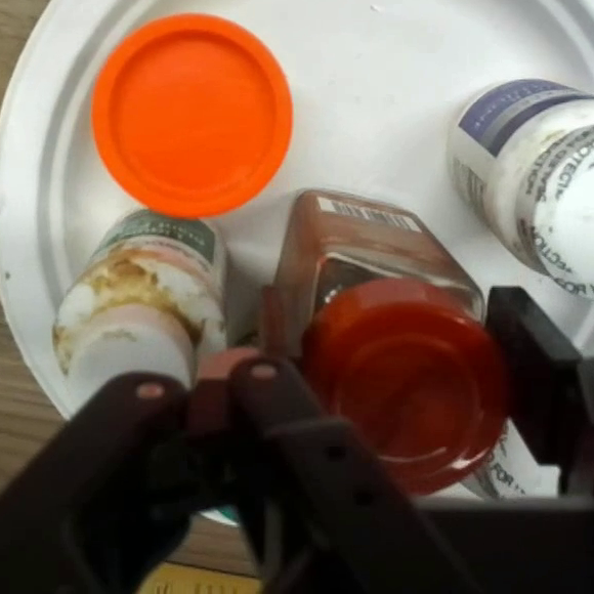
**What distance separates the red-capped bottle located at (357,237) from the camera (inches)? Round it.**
8 inches

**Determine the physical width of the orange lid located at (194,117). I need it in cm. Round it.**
5 centimeters

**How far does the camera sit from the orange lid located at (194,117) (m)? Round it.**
0.19 meters

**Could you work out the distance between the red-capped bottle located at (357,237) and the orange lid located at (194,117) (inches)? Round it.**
2 inches

